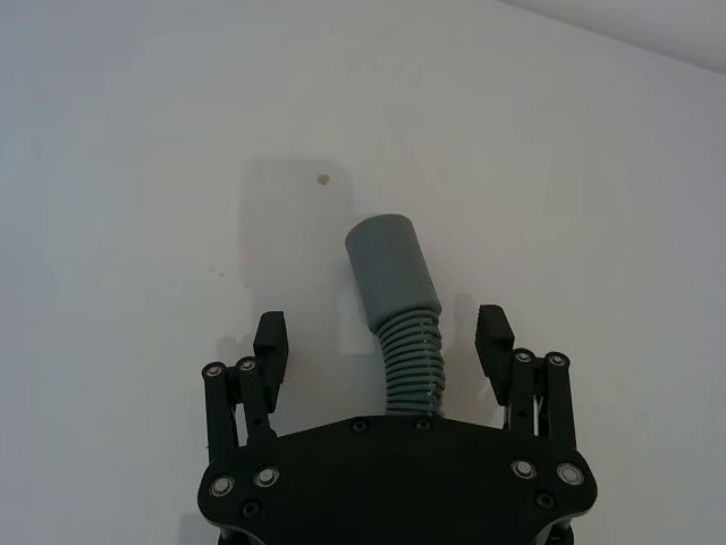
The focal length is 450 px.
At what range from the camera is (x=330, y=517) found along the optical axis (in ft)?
0.307

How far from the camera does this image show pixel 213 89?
0.209 meters

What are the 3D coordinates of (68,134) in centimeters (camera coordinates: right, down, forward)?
(-13.0, -6.0, 19.3)

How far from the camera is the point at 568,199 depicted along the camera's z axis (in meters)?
0.200

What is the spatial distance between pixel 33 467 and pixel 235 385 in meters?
0.072

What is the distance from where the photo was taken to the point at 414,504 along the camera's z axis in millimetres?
96

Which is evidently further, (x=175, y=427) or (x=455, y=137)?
(x=455, y=137)

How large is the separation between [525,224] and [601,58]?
0.389 feet

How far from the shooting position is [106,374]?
0.159 metres

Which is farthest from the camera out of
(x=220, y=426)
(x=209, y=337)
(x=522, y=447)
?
(x=209, y=337)

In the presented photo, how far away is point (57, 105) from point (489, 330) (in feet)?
0.690

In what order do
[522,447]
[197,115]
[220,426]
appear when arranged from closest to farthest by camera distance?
1. [522,447]
2. [220,426]
3. [197,115]

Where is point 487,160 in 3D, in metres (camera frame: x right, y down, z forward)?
(0.056, -0.051, 0.205)

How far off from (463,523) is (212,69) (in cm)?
21.5

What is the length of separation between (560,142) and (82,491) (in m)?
0.239

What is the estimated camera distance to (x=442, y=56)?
0.229 m

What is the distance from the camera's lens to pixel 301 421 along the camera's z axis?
15.8cm

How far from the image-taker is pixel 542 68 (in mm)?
230

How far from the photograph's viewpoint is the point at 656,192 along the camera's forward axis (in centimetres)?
20.4

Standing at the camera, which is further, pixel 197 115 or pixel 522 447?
pixel 197 115

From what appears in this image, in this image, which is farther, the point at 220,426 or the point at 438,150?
the point at 438,150

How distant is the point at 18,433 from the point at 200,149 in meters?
0.126

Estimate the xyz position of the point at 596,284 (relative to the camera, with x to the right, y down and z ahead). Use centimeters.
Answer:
(9.6, 0.5, 18.5)
